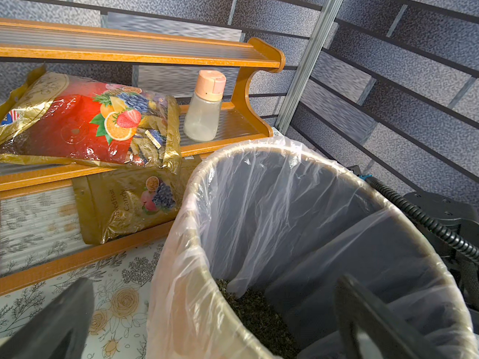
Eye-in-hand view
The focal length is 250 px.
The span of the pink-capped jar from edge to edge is 5.3 cm.
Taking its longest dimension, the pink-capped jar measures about 12.1 cm.
